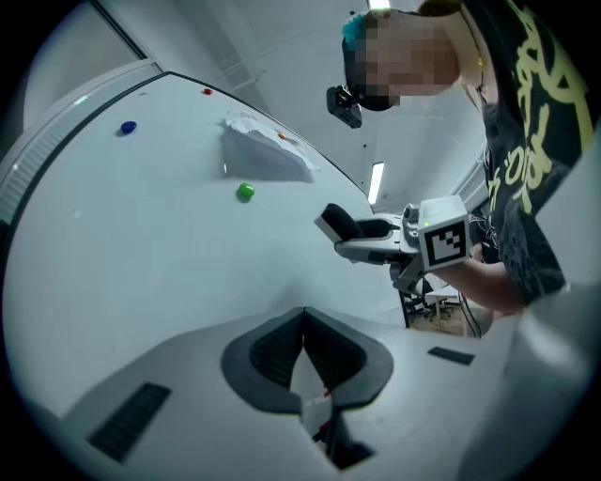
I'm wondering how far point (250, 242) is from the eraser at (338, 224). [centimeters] 14.2
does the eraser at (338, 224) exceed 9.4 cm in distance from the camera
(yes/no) Yes
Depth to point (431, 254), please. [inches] 5.7
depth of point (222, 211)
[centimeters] 19.9
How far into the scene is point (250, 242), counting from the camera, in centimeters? 21.3
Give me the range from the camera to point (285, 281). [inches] 9.1
